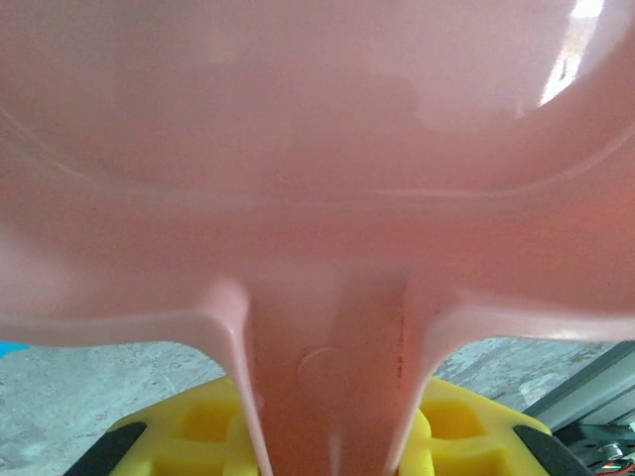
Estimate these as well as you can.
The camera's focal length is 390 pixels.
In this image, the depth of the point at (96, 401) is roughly 16.1 cm.
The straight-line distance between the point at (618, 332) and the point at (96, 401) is 18.3 cm.
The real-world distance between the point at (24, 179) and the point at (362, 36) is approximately 6.4 cm.
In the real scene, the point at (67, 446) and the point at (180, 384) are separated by 8.5 cm, point to point.
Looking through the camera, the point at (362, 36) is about 6.8 cm away.
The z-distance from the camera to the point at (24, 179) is 6.7 cm.
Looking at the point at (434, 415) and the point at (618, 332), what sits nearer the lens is the point at (618, 332).
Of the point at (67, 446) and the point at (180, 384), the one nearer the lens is the point at (180, 384).
